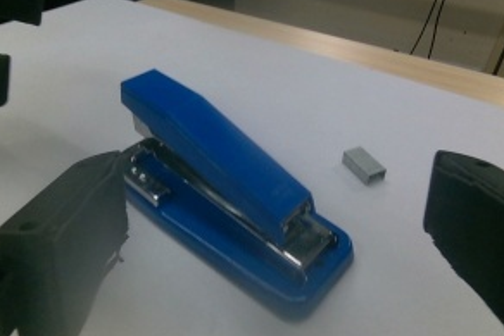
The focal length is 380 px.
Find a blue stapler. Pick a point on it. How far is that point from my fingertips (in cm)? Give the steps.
Where the fingertips would meet: pixel (270, 167), depth: about 11.2 cm
Blue stapler: pixel (209, 185), depth: about 17.9 cm
Forward = object depth - fingertip depth = 17.9 - 11.2 = 6.7 cm
Right of the fingertips: about -2.4 cm
Down from the fingertips: about 1.2 cm
Straight-line distance = sqrt(forward^2 + right^2 + down^2) = sqrt(6.7^2 + (-2.4)^2 + 1.2^2) = 7.2 cm
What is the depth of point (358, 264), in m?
0.17
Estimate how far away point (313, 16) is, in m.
1.45
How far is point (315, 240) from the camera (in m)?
0.16
